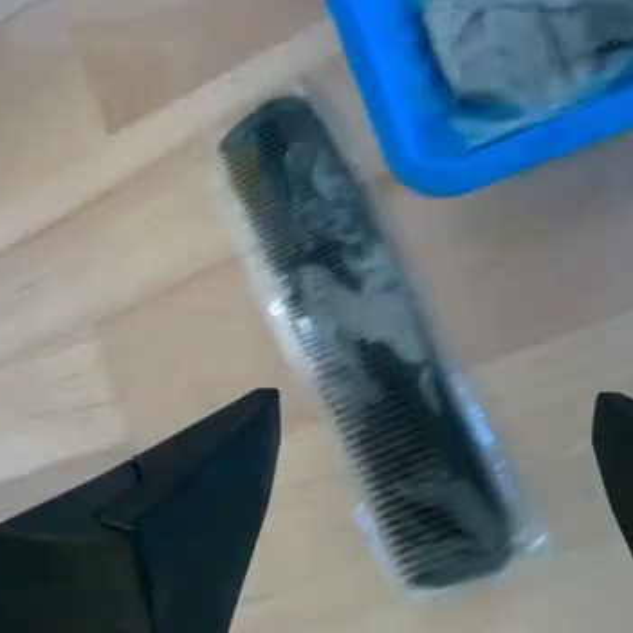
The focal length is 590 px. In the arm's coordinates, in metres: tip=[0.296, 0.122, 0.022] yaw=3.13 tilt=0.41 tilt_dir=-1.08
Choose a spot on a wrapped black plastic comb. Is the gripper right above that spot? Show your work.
Wrapped black plastic comb: pixel (361, 352)
Where the gripper would land: (450, 395)
Gap right in the image ≈ -0.021 m
Gap up in the image ≈ 0.010 m
Image right, in the arm's axes = (cos(yaw), sin(yaw)) = (cos(3.13), sin(3.13)) = (-1.000, 0.012)
Image up, in the arm's axes = (-sin(yaw), cos(yaw)) = (-0.012, -1.000)
Move = gap right · image right + gap up · image up = -0.021 · (-1.000, 0.012) + 0.010 · (-0.012, -1.000) = (0.021, -0.010) m
Target = tip + move = (0.296, 0.122) + (0.021, -0.010) = (0.317, 0.112) m
Distance to move = √(0.021² + (-0.010)²) = 0.023 m
Lined up (within 0.02 m)? 0.023 ≥ 0.02, so no
